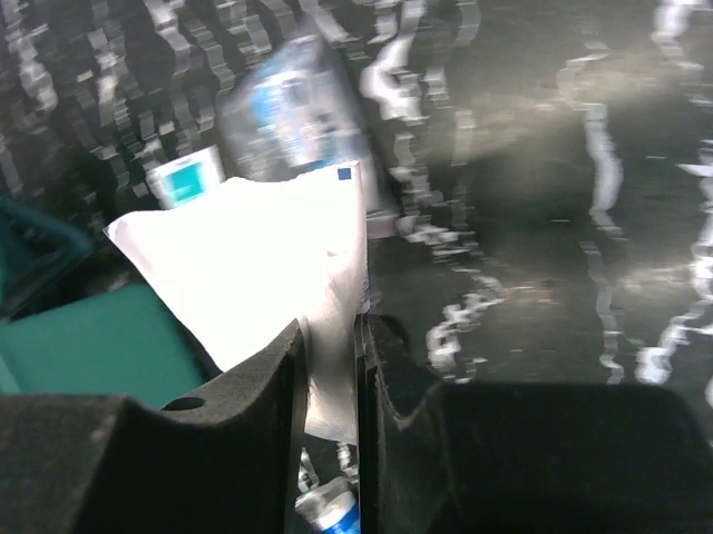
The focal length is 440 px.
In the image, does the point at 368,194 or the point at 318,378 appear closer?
the point at 318,378

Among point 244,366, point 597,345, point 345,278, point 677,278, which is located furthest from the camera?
point 597,345

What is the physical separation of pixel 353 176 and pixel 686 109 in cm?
14.8

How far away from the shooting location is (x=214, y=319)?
153 mm

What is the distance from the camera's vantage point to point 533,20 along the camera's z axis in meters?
0.194

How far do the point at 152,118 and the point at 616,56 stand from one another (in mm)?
289

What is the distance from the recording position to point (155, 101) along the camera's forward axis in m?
0.307

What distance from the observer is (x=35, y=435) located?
31mm

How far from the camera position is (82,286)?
0.410m

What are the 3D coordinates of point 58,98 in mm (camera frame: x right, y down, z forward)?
(-244, -141, 353)

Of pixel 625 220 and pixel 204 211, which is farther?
pixel 625 220

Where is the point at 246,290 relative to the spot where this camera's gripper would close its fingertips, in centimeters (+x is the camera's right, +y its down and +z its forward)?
(-2.9, -1.0, -0.4)

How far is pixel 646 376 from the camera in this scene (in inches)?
8.48

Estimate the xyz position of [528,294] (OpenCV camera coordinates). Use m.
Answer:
(0.090, 0.012, 0.230)

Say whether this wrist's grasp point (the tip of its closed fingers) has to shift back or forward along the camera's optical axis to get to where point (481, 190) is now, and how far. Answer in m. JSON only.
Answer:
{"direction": "forward", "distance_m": 0.076}

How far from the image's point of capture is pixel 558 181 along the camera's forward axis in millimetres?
208

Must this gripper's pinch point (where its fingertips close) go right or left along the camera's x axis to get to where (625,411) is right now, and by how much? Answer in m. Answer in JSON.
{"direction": "right", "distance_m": 0.029}

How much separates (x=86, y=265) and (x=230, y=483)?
1.360 feet

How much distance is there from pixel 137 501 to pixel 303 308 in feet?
0.339

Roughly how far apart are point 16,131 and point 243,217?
0.389 metres

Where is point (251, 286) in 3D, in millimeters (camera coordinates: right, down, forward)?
(-35, 5, 145)

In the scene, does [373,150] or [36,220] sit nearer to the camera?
[373,150]

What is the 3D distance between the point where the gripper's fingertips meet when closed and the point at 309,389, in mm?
25

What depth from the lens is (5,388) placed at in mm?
258

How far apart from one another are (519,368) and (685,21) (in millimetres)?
174

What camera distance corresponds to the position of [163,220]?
0.463 ft

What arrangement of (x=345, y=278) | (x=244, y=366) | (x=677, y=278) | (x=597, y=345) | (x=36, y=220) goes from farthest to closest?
(x=36, y=220) → (x=597, y=345) → (x=677, y=278) → (x=345, y=278) → (x=244, y=366)
